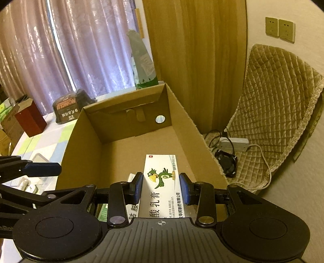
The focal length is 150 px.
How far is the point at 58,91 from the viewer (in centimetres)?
134.5

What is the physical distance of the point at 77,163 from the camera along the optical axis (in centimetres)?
24.6

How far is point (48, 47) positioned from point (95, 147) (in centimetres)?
148.5

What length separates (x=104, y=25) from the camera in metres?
1.02

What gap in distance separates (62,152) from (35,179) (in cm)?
13.9

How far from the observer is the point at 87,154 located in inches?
11.73

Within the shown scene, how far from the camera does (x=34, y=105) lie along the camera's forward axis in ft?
1.60

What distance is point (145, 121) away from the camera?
391 millimetres

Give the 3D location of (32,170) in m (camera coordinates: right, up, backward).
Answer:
(-0.160, -0.038, -0.135)

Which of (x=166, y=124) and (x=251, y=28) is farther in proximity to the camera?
(x=251, y=28)

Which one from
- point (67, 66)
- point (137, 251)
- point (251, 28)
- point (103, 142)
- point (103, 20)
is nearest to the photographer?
point (137, 251)

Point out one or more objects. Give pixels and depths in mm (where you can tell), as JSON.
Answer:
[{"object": "red box", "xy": [30, 119]}, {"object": "green bird", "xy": [162, 176]}, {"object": "power strip", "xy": [234, 143], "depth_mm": 679}, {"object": "quilted chair", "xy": [273, 105], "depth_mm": 472}]

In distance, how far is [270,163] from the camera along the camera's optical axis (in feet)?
1.71

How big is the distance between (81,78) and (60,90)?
30.3 centimetres

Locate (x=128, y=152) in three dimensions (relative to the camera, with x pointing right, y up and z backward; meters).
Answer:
(-0.083, -0.031, -0.377)

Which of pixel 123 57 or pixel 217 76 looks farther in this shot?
pixel 123 57

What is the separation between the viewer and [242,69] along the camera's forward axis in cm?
68.6

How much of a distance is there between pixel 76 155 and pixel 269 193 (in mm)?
928
